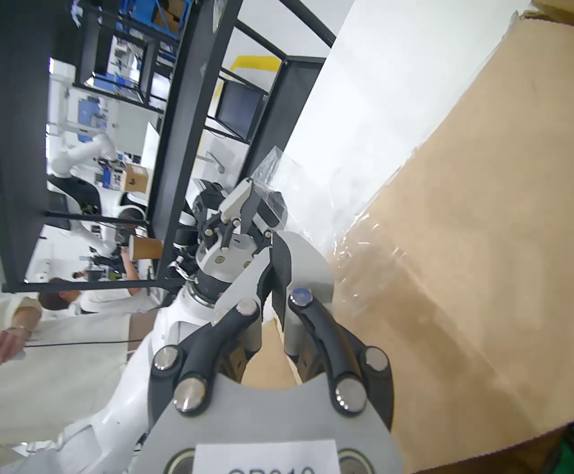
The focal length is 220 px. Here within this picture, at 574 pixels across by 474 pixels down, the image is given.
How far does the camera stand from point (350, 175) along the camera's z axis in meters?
0.334

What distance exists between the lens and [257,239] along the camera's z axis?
0.273 metres

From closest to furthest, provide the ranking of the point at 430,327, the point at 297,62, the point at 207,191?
the point at 430,327 → the point at 297,62 → the point at 207,191

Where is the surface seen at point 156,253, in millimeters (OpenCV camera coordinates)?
(-331, 55, 562)

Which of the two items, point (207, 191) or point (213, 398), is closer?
point (213, 398)

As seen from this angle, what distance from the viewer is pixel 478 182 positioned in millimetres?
90

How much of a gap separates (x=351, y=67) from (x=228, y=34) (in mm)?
235

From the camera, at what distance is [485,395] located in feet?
0.267

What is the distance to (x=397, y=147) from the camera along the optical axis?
0.919ft

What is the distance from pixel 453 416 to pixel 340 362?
77mm

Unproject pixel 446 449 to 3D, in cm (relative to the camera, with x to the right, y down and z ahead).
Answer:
(7.3, 9.6, 8.8)

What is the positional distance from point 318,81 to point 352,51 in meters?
0.075

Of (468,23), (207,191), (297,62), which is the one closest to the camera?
(468,23)

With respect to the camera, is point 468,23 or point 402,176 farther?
point 468,23

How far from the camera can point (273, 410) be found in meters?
0.054

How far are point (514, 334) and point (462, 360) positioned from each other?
0.023m

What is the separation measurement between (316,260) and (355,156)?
28.3 cm

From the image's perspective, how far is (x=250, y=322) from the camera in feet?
0.248

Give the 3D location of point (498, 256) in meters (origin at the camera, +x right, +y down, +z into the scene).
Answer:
(0.087, 0.009, 0.084)

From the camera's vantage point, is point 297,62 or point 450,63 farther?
point 297,62

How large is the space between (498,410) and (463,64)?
0.323 meters

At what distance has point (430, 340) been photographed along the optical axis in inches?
3.94

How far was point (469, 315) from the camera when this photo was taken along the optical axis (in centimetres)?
8.9
